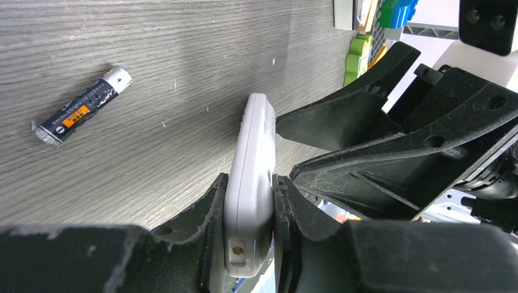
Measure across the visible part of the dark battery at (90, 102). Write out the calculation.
Actual span: about 4.1 cm
Opposite edges: (39, 138), (130, 76)
Span in the image = sqrt((130 - 39)^2 + (138 - 76)^2) = 110 px
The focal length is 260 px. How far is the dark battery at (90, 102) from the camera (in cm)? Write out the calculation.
Distance = focal length * actual span / span in the image = 260 * 4.1 / 110 = 9.7 cm
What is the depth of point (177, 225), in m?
0.077
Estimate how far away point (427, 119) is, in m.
0.176
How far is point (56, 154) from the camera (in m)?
0.109
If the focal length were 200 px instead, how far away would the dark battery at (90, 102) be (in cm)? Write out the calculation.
Distance = focal length * actual span / span in the image = 200 * 4.1 / 110 = 7.5 cm
